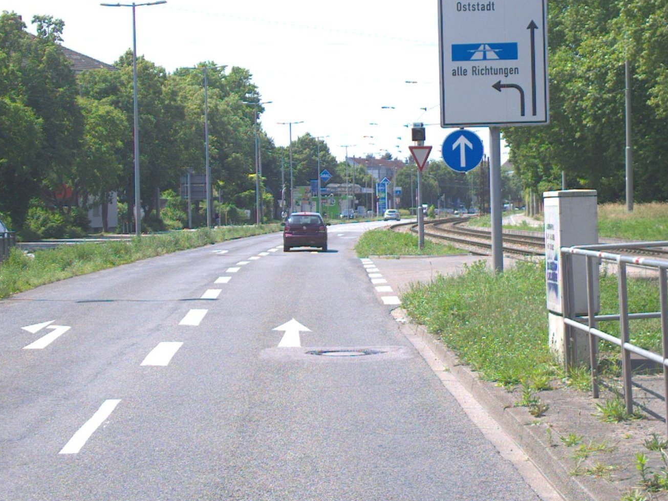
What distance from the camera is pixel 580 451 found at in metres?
9.93

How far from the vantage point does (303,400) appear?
13.9 m

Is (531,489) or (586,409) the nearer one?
(531,489)

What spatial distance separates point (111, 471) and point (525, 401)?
3663mm

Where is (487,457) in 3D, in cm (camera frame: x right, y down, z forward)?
(94, 126, 1077)

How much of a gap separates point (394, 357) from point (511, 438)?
5906 mm

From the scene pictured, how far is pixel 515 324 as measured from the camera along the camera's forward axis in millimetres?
17459

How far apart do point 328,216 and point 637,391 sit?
2114 inches

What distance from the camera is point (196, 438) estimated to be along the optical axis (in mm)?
11606

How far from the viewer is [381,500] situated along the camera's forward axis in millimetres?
9285

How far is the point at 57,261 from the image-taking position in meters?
39.4

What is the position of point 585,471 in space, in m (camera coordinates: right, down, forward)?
(1.33, 1.16, 9.26)

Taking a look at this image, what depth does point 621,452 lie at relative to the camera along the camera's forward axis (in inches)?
381

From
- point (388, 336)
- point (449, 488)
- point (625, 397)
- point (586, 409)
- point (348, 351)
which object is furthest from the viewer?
point (388, 336)

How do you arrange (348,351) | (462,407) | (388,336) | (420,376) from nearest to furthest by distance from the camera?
1. (462,407)
2. (420,376)
3. (348,351)
4. (388,336)

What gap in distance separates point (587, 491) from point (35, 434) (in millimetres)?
4411

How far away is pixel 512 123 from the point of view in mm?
24461

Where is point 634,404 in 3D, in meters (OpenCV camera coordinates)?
(1.89, 0.96, 11.08)

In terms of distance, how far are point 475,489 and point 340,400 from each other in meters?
4.35

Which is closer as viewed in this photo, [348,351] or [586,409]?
[586,409]

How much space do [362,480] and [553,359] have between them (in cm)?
371

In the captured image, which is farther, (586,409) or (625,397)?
(586,409)

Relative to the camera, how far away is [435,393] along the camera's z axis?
46.9ft
